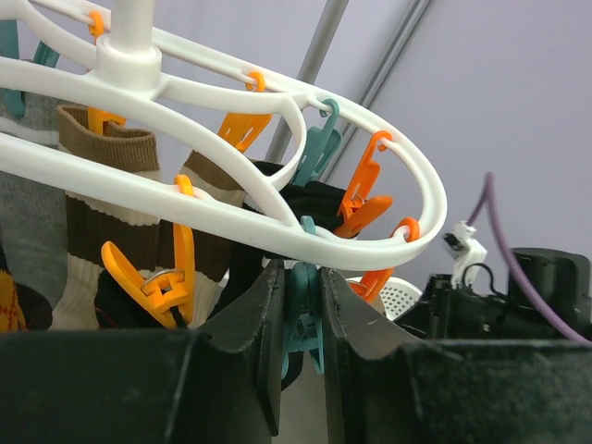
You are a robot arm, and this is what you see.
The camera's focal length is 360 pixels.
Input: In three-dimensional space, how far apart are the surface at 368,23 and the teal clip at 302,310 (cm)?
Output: 68.5 centimeters
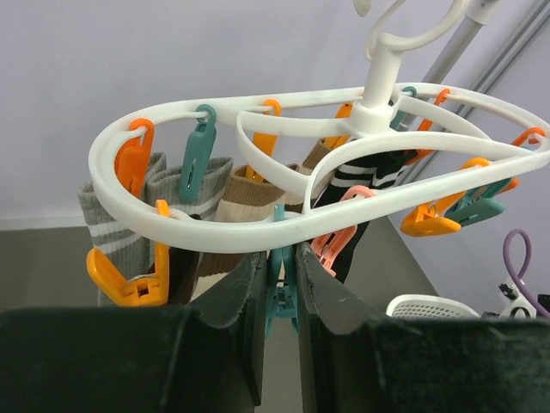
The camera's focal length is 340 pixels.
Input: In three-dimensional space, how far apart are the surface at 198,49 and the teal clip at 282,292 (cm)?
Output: 43.9 centimeters
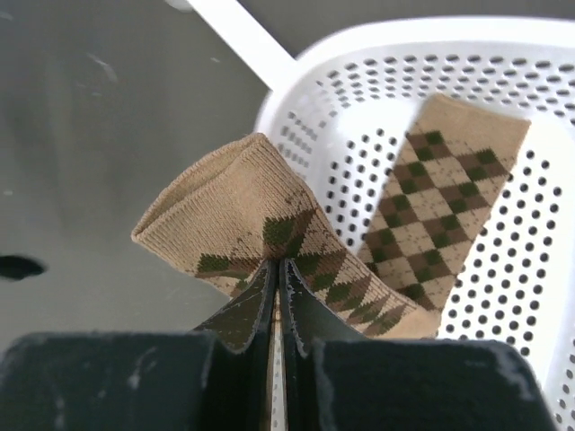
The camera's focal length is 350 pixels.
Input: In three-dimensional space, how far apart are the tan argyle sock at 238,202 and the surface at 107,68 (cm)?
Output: 29.3 centimeters
